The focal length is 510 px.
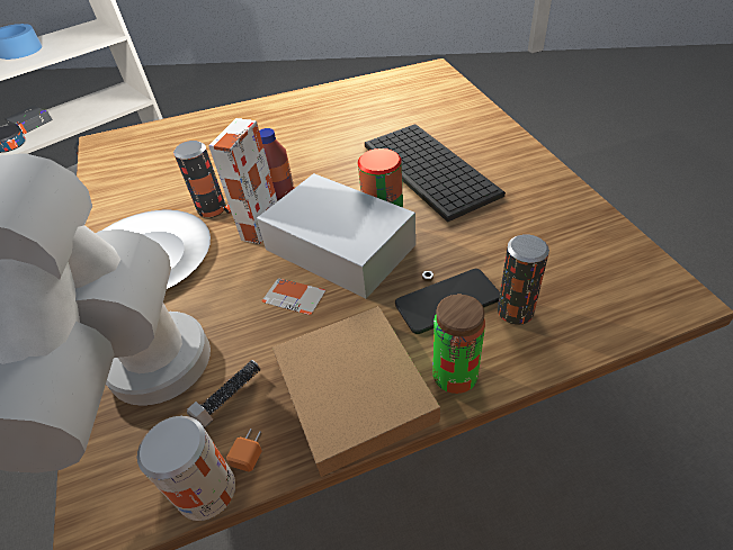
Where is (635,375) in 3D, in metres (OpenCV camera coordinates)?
(0.763, 0.284, 1.411)

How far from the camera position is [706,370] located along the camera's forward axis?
1401mm

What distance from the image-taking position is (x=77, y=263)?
55.8 cm

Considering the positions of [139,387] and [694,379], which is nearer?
[139,387]

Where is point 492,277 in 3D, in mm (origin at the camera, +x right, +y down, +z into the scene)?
(200, 3, 800)

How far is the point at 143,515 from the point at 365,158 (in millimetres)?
598

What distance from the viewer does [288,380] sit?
2.150 feet

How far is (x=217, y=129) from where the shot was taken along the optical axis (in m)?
1.19

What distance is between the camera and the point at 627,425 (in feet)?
4.30

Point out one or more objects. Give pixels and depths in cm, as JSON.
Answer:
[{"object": "jar", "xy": [457, 343], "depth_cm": 57.9}, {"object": "can", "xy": [187, 467], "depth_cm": 49.9}, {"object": "plug", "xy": [244, 452], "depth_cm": 60.5}, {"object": "card", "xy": [294, 296], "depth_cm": 80.5}]

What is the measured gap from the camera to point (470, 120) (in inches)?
44.71

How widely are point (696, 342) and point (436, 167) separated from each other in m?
1.05

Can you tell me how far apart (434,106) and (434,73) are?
0.17 m

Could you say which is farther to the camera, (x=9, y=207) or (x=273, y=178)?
(x=273, y=178)

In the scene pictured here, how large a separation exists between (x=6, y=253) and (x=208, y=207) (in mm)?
453

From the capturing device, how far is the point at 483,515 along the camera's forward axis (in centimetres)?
119.0

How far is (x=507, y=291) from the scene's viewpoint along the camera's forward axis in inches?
27.27

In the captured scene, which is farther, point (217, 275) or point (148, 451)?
point (217, 275)
